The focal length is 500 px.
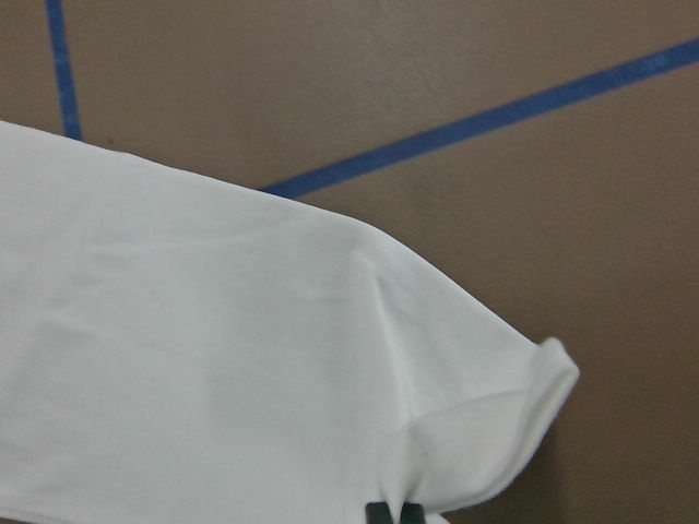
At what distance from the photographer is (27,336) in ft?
0.831

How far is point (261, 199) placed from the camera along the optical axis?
9.48 inches

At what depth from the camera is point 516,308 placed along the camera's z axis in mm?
213

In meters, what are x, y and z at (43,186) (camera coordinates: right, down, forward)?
(-0.164, -0.040, 0.268)

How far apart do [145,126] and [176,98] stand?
0.021 meters

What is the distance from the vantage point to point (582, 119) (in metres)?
0.222

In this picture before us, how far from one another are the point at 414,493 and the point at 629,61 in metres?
0.202

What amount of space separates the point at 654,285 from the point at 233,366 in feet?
0.599

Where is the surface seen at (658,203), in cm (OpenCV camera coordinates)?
(12.8, -2.4, 21.0)

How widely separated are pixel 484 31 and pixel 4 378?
0.290 m

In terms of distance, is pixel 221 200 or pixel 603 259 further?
pixel 221 200

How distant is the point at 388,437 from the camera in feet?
0.678

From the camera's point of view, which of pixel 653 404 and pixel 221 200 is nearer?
pixel 653 404

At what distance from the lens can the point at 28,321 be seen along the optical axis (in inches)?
10.05

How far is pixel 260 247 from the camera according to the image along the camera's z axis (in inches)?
9.36

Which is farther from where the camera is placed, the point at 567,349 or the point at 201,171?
the point at 201,171

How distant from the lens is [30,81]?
0.929 feet

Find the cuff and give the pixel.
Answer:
(512, 414)
